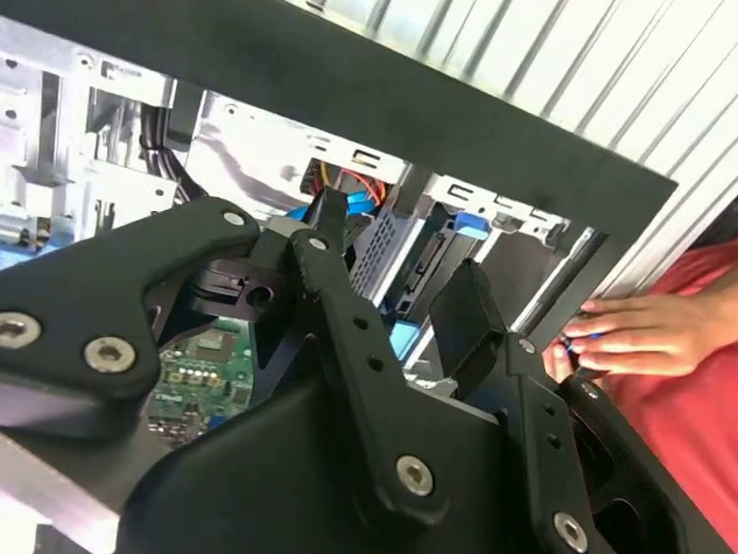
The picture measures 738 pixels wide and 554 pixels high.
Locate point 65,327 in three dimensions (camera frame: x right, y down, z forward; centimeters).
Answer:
(-4.1, 0.7, 6.2)

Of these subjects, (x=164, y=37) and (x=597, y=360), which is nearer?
(x=164, y=37)

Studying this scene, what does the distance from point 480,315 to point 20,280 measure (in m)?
0.103

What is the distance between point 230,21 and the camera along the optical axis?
5.83 inches

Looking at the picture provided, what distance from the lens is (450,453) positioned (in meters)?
0.077

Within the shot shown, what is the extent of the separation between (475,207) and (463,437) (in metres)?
0.151

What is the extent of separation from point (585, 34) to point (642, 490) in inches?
14.23

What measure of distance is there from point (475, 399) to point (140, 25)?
0.149m

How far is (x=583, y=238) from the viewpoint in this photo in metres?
0.242

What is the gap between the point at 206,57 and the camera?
15.3 cm

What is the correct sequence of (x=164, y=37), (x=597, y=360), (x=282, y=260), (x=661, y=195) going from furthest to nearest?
(x=597, y=360)
(x=661, y=195)
(x=164, y=37)
(x=282, y=260)

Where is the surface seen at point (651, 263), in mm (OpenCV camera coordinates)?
(315, -16, 514)

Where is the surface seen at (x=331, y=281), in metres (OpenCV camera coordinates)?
(-0.008, 0.001, 0.101)

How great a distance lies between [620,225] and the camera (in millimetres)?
232

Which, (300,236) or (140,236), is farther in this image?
(300,236)

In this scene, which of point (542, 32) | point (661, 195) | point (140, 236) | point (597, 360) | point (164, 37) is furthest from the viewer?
point (597, 360)

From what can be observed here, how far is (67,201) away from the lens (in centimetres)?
18.3

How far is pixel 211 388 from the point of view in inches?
18.54

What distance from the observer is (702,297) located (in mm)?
518

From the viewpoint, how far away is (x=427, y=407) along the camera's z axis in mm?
83

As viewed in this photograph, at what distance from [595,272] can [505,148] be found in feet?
0.321

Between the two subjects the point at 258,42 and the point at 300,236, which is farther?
the point at 258,42

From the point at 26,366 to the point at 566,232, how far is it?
23.2 cm
